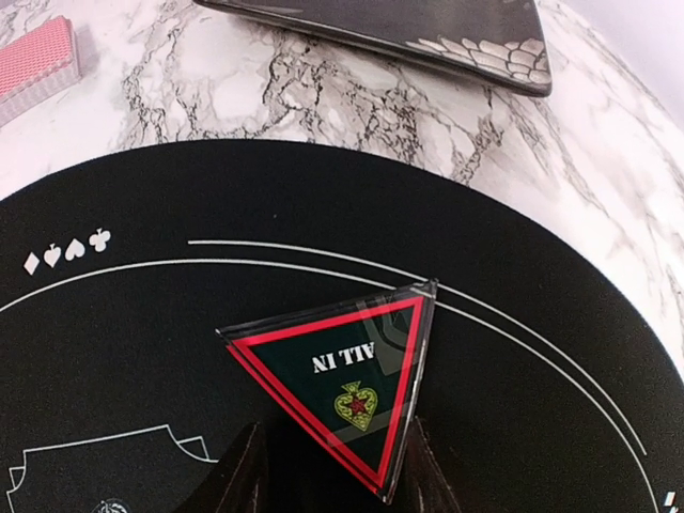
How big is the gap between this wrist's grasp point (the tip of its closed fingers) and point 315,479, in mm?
15

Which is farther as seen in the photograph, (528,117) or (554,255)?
(528,117)

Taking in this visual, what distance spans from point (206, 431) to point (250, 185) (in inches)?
3.32

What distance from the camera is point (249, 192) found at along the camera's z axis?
129 millimetres

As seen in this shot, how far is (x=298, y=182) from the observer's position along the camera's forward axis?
132 mm

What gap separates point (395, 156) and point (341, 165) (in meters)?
0.025

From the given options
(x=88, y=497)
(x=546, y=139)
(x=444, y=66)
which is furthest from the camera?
(x=546, y=139)

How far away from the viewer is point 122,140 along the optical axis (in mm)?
137

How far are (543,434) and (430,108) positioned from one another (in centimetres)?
14.6

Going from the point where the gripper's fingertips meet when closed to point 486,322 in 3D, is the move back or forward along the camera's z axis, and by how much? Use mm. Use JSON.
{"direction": "forward", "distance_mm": 24}

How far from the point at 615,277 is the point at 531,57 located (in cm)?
12.2

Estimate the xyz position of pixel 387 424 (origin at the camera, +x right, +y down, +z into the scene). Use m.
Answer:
(0.016, 0.050, 0.099)

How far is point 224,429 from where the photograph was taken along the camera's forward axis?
9.6 centimetres

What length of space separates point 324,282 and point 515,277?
0.072m

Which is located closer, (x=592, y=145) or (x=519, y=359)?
(x=519, y=359)

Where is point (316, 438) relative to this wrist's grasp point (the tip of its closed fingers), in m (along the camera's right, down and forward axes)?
(-0.006, 0.001, 0.003)

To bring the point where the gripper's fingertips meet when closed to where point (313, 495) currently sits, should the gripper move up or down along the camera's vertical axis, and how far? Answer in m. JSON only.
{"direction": "down", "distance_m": 0.018}

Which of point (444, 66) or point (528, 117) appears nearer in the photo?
point (444, 66)

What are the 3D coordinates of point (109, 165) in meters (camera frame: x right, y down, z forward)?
(-0.091, -0.036, 0.128)

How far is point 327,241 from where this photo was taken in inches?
4.88

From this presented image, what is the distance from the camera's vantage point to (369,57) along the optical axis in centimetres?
17.3

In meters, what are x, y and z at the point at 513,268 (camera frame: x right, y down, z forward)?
(0.068, 0.006, 0.128)

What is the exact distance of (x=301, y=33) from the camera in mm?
176

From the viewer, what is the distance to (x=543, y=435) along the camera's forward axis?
10.3 centimetres

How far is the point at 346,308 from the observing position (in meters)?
0.113

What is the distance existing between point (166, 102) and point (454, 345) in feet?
0.514

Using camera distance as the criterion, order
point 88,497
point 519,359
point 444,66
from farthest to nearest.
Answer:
point 444,66 > point 519,359 > point 88,497
